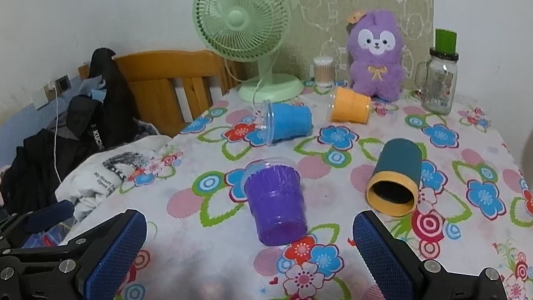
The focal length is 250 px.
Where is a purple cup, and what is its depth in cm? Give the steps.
Pixel: (272, 181)
Endpoints: (250, 210), (301, 193)
Size in the image = √((301 − 250)² + (210 − 193)²) = 54 px
Real size ≈ 5.9 cm
Depth = focal length × real size ÷ size in the image = 250 × 5.9 ÷ 54 = 27.3 cm
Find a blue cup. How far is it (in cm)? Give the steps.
Pixel: (283, 120)
Endpoints: (283, 139), (288, 104)
Size in the image = √((288 − 283)² + (139 − 104)²) = 35 px
Real size ≈ 6.0 cm
Depth = focal length × real size ÷ size in the image = 250 × 6.0 ÷ 35 = 42.9 cm
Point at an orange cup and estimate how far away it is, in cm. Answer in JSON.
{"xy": [348, 106], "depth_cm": 43.4}
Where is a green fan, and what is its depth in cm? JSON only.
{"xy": [241, 7], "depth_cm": 45.0}
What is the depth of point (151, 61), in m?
0.855
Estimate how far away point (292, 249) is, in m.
0.258
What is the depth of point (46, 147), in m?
0.817
